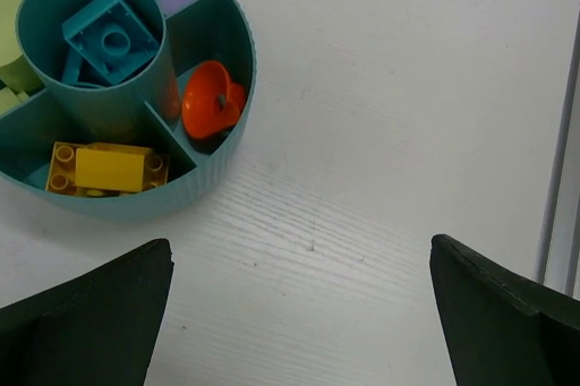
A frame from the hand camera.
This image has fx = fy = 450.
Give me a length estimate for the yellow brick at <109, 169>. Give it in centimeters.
Approximately 3.2 cm.
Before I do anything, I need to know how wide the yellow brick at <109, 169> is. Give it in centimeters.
Approximately 1.9 cm.
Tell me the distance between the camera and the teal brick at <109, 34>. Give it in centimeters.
Approximately 21.6 cm.
